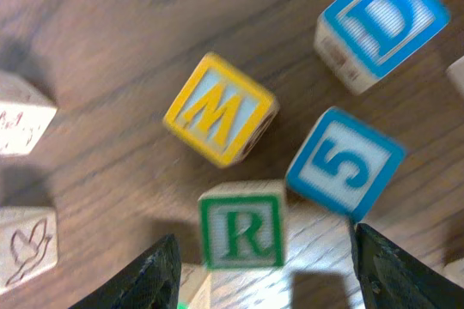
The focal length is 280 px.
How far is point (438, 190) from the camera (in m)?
0.120
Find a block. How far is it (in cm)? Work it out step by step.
Location: (224, 108)
Edges: (195, 148), (246, 76)
Apparent size = sqrt((246 - 195)^2 + (148 - 76)^2) = 88 px
True size ≈ 3.1 cm
Distance from the camera = focal length * true size / apparent size = 280 * 3.1 / 88 = 9.9 cm
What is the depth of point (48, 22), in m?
0.142
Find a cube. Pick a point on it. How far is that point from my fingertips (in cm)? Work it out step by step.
Where the fingertips would meet: pixel (258, 255), depth ≈ 9.5 cm
Cube: pixel (346, 161), depth ≈ 9.3 cm
Forward = object depth - fingertip depth = 9.3 - 9.5 = -0.2 cm
Right of the fingertips ≈ 3.0 cm
Down from the fingertips ≈ -3.2 cm
Distance = sqrt(forward^2 + right^2 + down^2) = sqrt((-0.2)^2 + 3.0^2 + (-3.2)^2) = 4.4 cm
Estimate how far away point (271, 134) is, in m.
0.128
